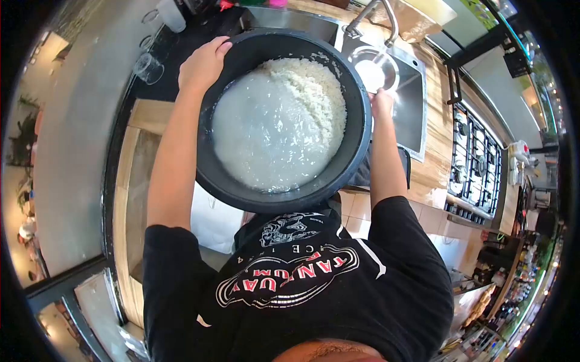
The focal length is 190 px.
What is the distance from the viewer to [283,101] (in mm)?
429

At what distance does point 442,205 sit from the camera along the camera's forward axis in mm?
521

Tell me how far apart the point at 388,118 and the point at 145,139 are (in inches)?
29.69

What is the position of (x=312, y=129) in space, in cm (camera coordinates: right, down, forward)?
(6.3, -12.2, 43.3)

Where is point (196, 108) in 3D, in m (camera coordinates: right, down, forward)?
(-0.148, -0.119, 0.266)

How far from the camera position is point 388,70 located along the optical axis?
457 mm

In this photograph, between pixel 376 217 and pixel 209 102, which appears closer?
pixel 376 217

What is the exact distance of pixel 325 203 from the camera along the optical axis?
66.1 cm

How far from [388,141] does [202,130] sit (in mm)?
445

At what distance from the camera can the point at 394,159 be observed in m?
0.39

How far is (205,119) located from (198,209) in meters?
0.75

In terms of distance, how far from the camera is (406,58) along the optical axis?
1.616 feet

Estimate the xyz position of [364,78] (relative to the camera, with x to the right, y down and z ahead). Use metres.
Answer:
(0.331, -0.429, 0.648)

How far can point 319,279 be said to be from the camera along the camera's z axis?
221 mm

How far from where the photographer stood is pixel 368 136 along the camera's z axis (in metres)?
0.31

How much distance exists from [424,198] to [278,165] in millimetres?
540

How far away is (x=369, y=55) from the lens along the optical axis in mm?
447

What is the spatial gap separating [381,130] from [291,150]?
236mm

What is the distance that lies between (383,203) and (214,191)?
340 millimetres
